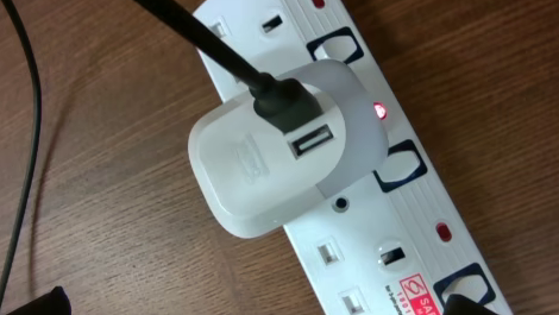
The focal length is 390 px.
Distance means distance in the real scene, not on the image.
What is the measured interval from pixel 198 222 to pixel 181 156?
0.120ft

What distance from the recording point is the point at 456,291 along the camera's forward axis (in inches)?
5.87

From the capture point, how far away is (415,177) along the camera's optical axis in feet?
0.52

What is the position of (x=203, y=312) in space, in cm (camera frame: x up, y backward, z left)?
(-8.1, -19.6, 3.9)

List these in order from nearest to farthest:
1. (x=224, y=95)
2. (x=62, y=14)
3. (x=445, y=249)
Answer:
(x=445, y=249) → (x=224, y=95) → (x=62, y=14)

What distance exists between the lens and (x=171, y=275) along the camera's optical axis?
0.662 ft

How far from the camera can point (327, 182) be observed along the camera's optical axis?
13.1cm

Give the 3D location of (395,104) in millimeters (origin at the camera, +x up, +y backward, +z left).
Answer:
(22, -162, -47)

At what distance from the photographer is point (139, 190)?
0.21m

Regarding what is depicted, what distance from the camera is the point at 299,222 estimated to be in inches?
6.33

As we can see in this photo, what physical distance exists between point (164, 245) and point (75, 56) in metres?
0.12

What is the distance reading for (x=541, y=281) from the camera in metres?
0.16

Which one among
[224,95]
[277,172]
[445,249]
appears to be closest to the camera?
[277,172]

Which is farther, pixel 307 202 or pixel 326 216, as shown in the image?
pixel 326 216

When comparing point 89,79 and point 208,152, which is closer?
point 208,152

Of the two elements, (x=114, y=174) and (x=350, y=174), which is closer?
(x=350, y=174)

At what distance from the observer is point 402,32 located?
180 millimetres

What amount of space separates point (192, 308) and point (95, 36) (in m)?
0.16

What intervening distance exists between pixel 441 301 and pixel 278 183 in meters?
0.08

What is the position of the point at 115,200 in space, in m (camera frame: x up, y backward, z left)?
(-0.024, -0.212, 0.093)

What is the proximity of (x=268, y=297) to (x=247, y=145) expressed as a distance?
0.09 meters

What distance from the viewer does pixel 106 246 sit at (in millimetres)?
212

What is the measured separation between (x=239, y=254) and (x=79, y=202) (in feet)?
0.34
